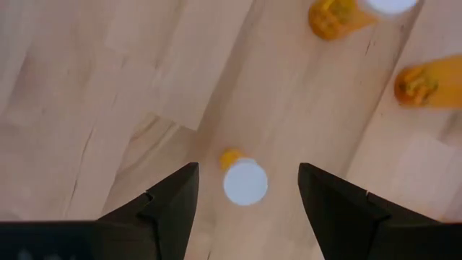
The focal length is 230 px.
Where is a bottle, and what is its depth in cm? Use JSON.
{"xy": [429, 81], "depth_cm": 18.2}
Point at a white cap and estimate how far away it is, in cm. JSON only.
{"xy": [246, 180], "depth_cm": 13.7}
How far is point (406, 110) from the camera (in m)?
0.21
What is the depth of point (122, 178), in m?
0.19
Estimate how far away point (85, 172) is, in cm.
18.5
